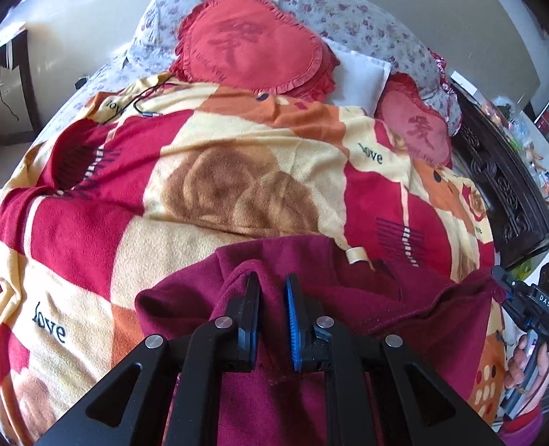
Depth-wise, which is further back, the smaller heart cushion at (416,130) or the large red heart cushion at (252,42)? smaller heart cushion
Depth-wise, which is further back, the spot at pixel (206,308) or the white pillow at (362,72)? white pillow at (362,72)
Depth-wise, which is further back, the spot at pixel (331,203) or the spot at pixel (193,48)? spot at pixel (193,48)
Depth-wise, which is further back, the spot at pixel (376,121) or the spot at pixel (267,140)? spot at pixel (376,121)
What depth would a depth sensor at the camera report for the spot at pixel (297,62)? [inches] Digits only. 15.8
